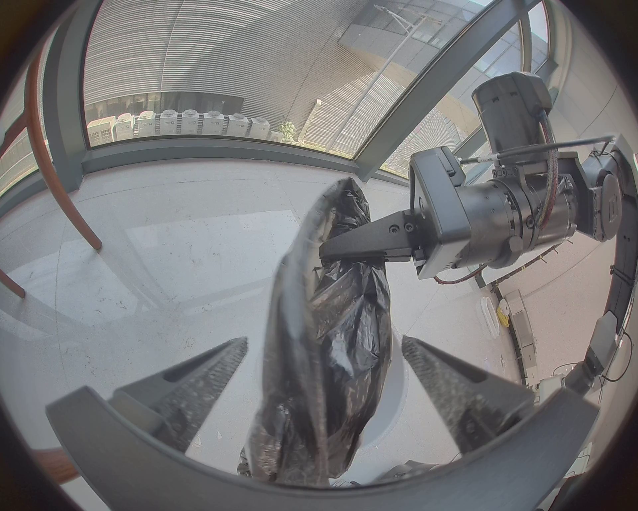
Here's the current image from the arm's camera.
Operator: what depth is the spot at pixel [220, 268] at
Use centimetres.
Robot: roughly 40.7 cm
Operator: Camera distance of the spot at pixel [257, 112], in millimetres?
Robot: roughly 560 mm
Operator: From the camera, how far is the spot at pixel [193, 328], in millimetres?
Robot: roughly 311 mm
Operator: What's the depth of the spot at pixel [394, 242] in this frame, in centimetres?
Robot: roughly 10.6 cm
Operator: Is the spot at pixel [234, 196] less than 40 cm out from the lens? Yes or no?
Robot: no
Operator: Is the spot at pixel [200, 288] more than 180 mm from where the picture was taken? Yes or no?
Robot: yes
